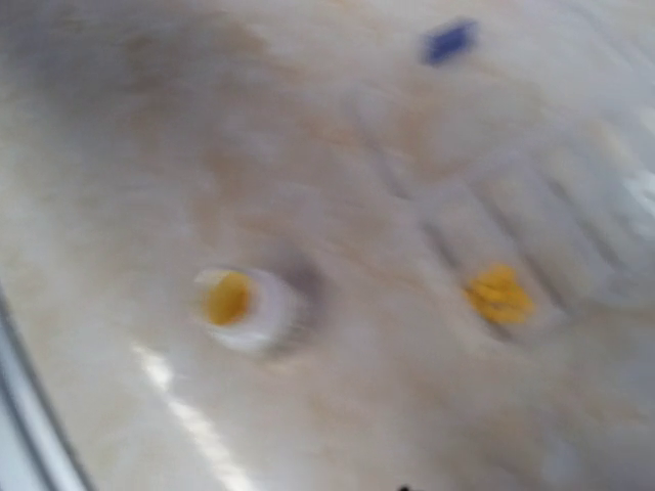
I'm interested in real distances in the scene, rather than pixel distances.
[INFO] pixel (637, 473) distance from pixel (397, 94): 186 millimetres
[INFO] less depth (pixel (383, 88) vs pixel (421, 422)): pixel (421, 422)
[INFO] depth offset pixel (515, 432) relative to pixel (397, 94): -63 millimetres
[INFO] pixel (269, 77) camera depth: 257 millimetres
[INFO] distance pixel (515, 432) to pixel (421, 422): 34 millimetres
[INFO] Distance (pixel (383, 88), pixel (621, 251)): 128 millimetres
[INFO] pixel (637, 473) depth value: 158 millimetres
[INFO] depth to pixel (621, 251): 188 millimetres
